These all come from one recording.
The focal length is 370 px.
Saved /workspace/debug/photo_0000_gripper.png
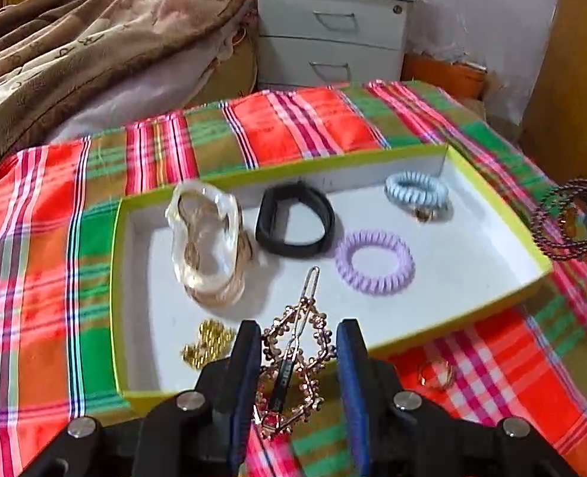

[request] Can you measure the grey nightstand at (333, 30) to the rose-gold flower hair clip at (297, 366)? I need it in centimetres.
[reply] The rose-gold flower hair clip at (297, 366) lies at a distance from the grey nightstand at (333, 30) of about 89.4 cm.
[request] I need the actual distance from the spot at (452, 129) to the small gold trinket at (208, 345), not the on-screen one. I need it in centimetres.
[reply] Measured in 3D, the distance from the spot at (452, 129) to the small gold trinket at (208, 345) is 34.8 cm.
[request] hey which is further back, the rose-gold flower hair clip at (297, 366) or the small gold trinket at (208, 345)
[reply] From the camera's viewpoint, the farther of the rose-gold flower hair clip at (297, 366) and the small gold trinket at (208, 345) is the small gold trinket.
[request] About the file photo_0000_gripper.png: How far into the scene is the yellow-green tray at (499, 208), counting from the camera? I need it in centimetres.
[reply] The z-distance from the camera to the yellow-green tray at (499, 208) is 25.4 cm.
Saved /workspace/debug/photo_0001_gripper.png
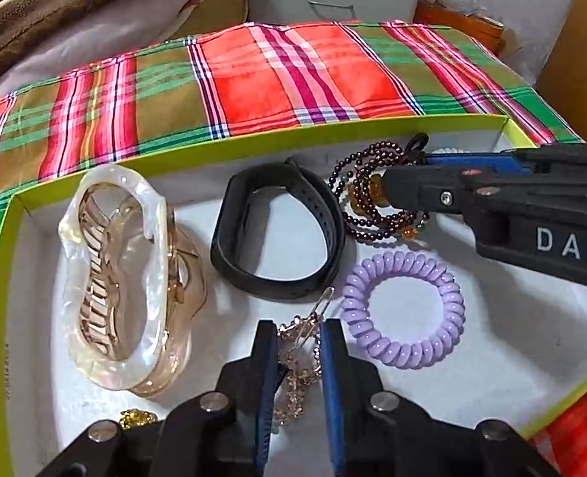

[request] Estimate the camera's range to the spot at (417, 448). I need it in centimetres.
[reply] The spot at (417, 448) has a depth from the camera of 6.0 cm.
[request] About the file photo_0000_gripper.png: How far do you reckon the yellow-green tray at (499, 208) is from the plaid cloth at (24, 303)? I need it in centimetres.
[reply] The plaid cloth at (24, 303) lies at a distance from the yellow-green tray at (499, 208) of about 36.9 cm.
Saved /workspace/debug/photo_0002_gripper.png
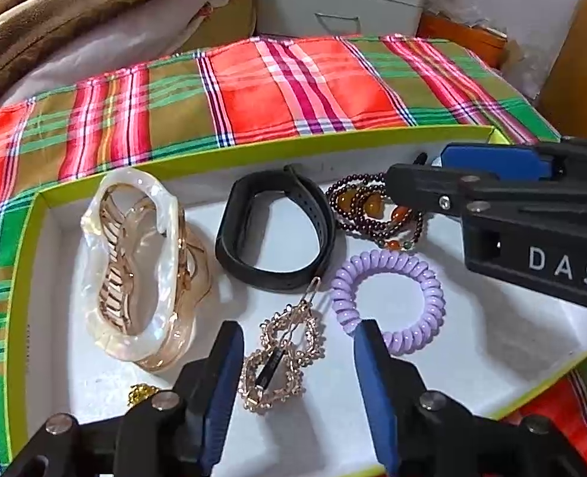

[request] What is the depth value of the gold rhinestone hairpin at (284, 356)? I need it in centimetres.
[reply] Looking through the camera, the gold rhinestone hairpin at (284, 356) is about 14.7 cm away.
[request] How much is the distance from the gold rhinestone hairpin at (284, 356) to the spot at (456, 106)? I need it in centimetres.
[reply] The distance of the gold rhinestone hairpin at (284, 356) from the spot at (456, 106) is about 24.8 cm.
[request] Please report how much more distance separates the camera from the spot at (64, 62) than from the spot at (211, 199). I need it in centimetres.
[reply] Behind the spot at (211, 199), at a greater camera distance, sits the spot at (64, 62), by 16.4 cm.
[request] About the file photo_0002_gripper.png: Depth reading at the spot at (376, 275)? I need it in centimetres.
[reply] The camera is separated from the spot at (376, 275) by 17.4 cm.
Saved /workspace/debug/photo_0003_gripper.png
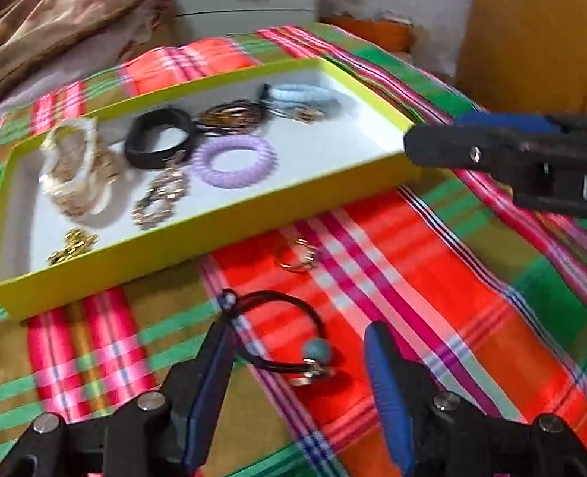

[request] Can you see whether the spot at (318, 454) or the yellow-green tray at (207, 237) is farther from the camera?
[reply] Measured from the camera, the farther of the spot at (318, 454) and the yellow-green tray at (207, 237) is the yellow-green tray at (207, 237).
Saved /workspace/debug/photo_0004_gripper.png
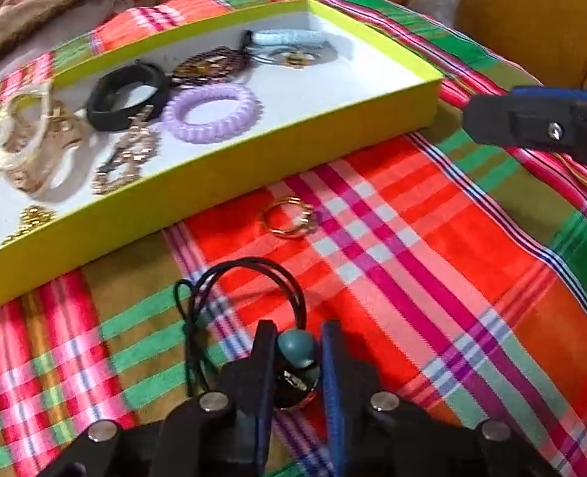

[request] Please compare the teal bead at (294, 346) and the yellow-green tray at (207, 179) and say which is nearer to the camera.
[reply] Of the teal bead at (294, 346) and the yellow-green tray at (207, 179), the camera is closer to the teal bead.
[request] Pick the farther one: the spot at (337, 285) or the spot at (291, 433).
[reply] Of the spot at (337, 285) and the spot at (291, 433), the one sitting further away is the spot at (337, 285).
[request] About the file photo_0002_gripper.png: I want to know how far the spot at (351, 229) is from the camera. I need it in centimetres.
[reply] Along the camera's viewing axis, the spot at (351, 229) is 18.6 cm out.
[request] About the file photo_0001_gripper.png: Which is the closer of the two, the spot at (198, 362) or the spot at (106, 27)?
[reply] Of the spot at (198, 362) and the spot at (106, 27), the shallower in depth is the spot at (198, 362).
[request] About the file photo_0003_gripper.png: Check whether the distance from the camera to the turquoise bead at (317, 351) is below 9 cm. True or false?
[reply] false
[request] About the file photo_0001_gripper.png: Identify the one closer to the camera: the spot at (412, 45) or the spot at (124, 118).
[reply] Of the spot at (412, 45) and the spot at (124, 118), the shallower in depth is the spot at (124, 118).
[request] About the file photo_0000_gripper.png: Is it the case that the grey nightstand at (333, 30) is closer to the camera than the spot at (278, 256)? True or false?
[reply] false
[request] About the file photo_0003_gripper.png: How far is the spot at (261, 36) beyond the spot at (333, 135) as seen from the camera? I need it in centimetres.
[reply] The depth gap between the spot at (333, 135) and the farther spot at (261, 36) is 14.7 cm.
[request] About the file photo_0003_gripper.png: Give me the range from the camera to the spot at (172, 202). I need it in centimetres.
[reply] The picture puts the spot at (172, 202) at a depth of 22.0 cm.
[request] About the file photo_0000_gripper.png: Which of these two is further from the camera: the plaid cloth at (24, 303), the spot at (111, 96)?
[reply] Of the plaid cloth at (24, 303) and the spot at (111, 96), the camera is farther from the spot at (111, 96).
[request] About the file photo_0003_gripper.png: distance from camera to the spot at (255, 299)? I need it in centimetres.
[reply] The camera is separated from the spot at (255, 299) by 18.2 cm.
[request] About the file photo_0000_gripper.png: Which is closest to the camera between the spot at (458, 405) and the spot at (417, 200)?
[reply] In the comparison between the spot at (458, 405) and the spot at (417, 200), the closer to the camera is the spot at (458, 405).
